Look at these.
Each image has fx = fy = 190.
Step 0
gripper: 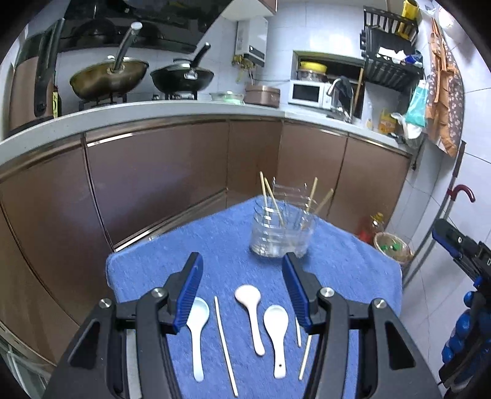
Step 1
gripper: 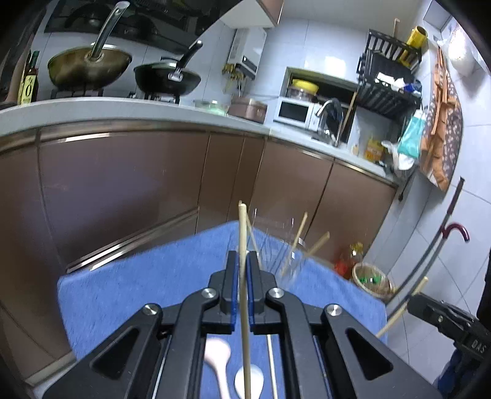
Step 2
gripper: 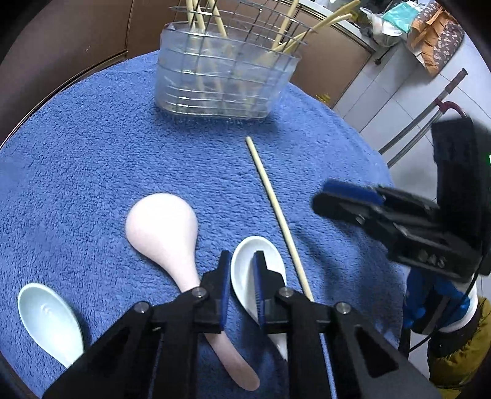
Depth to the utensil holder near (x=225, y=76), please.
13.9 centimetres

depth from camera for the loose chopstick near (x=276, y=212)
15.6 centimetres

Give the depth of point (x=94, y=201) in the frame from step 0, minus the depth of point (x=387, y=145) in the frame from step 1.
-46.3 centimetres

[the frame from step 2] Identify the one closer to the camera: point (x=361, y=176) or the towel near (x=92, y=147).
the towel near (x=92, y=147)

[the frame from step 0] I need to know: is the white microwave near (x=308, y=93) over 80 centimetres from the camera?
yep

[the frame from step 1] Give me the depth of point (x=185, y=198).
67.2 centimetres

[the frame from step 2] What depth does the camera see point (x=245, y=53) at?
12.1 centimetres

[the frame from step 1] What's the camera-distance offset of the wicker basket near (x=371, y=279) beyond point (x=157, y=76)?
13.8 centimetres

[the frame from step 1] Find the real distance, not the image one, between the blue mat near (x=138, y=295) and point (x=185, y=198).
43.2 centimetres

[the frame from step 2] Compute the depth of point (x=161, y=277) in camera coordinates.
10.3 centimetres

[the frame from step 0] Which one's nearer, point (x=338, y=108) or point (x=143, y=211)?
point (x=143, y=211)

